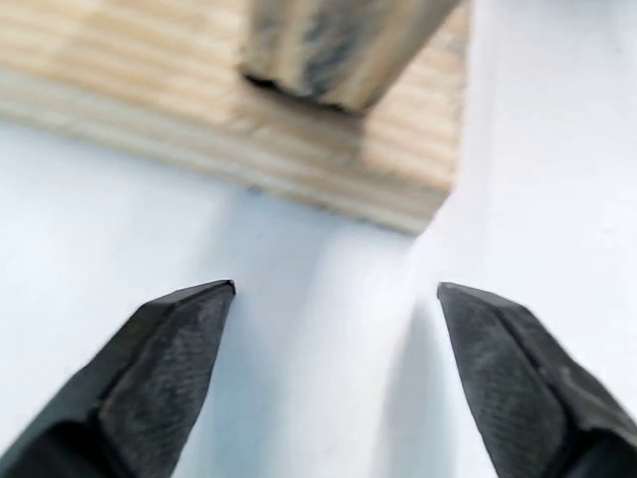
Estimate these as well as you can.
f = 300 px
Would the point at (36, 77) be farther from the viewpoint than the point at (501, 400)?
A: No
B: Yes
B
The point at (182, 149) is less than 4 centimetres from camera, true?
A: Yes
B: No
B
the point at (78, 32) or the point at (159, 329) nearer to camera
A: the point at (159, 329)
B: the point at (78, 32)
A
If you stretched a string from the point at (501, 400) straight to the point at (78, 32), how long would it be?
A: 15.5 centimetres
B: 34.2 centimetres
A
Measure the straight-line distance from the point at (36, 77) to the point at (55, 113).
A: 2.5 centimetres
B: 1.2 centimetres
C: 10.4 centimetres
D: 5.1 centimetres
B
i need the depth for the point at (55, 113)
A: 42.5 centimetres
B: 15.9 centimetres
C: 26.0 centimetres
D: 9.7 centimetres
D
